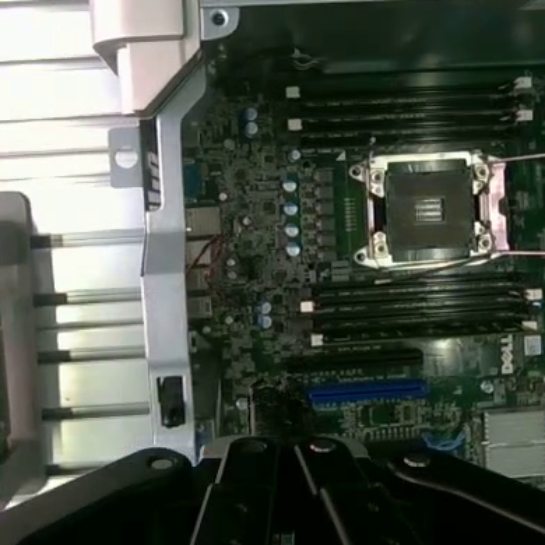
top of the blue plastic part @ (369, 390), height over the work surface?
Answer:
0.018 m.
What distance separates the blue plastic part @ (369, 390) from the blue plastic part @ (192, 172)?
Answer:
0.184 m.
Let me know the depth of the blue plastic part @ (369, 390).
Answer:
0.363 m.
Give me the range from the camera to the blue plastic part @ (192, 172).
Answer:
0.354 m.
